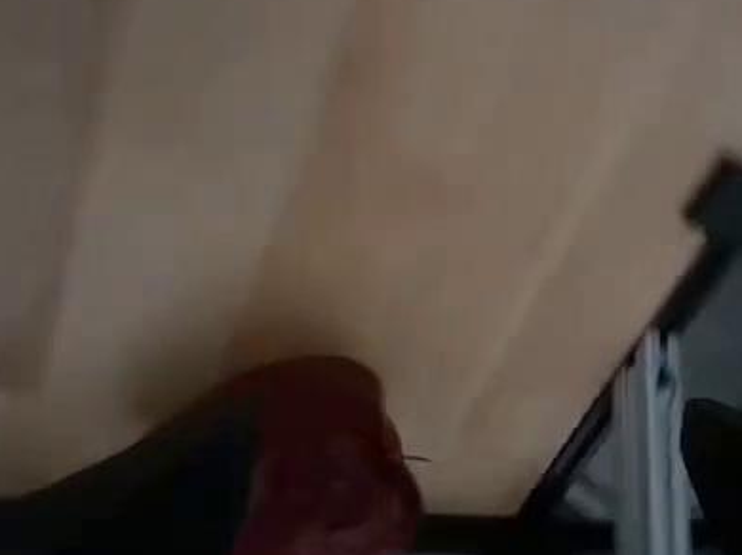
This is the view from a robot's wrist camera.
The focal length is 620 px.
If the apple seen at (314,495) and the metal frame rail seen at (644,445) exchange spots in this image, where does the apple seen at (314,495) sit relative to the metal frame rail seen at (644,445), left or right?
right
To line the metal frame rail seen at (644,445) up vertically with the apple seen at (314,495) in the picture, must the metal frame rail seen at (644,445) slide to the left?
yes
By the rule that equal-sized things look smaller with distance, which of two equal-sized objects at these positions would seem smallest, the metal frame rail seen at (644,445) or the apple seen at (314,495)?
the metal frame rail
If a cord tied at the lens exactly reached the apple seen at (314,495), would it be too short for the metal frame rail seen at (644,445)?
yes
